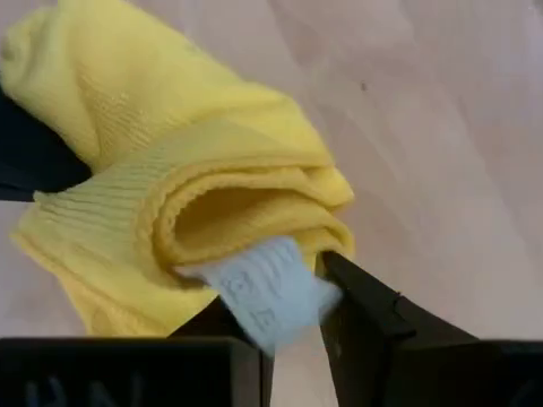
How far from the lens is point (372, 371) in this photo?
63 mm

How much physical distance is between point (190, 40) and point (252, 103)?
2.67 inches

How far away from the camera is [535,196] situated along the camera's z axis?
13.9 cm

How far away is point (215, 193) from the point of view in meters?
0.108

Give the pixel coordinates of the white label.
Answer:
(259,286)

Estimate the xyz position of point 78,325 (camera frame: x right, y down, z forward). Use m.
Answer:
(-0.086, 0.054, 0.159)

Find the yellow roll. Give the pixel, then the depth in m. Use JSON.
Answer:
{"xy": [235, 215], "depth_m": 0.108}

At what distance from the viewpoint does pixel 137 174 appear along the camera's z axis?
108 mm

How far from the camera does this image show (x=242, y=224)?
107 mm

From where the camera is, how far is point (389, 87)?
14.9 centimetres

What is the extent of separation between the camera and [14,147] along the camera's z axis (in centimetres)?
10.3

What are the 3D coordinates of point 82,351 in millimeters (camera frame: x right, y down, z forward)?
(-18, 14, 34)

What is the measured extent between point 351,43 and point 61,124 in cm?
11.5

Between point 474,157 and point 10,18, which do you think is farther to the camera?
point 10,18

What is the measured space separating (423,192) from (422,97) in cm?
3.8

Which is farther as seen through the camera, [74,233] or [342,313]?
[74,233]

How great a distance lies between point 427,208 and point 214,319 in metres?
0.108

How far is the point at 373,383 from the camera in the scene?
6.3 cm

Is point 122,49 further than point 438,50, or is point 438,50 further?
point 438,50
